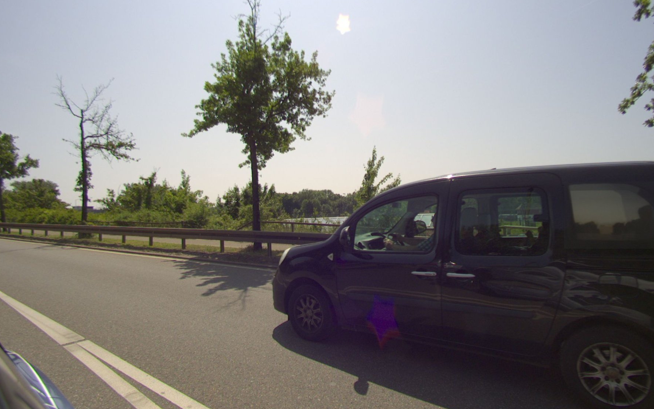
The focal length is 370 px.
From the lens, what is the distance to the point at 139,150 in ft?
62.3

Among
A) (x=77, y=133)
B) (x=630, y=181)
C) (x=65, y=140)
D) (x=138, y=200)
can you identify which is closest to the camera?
(x=630, y=181)

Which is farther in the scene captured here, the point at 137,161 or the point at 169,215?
the point at 169,215

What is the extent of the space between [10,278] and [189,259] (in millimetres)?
3910

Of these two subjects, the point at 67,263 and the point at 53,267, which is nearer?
the point at 53,267

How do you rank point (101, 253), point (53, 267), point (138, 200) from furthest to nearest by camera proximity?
point (138, 200) → point (101, 253) → point (53, 267)

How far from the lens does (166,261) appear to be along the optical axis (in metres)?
10.7

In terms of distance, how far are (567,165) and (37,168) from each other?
32.8 metres

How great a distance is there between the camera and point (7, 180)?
25.5 m

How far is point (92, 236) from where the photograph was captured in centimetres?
1855

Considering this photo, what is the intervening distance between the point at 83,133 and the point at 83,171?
1.96 meters

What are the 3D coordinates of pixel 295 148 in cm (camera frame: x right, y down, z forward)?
(-114, -198, 1327)

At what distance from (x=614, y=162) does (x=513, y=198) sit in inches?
28.7

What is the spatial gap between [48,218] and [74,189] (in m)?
14.0

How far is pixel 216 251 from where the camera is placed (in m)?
11.7

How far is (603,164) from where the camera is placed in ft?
10.3

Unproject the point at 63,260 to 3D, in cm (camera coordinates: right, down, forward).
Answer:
(-798, 164, 1128)

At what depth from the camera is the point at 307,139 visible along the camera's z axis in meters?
12.5

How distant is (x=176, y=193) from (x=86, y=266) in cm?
1548

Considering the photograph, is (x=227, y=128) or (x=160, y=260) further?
(x=227, y=128)

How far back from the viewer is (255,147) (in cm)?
1142

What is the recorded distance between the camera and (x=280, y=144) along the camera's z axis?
523 inches

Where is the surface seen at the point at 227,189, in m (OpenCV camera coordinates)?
(-6.23, -0.93, 23.14)
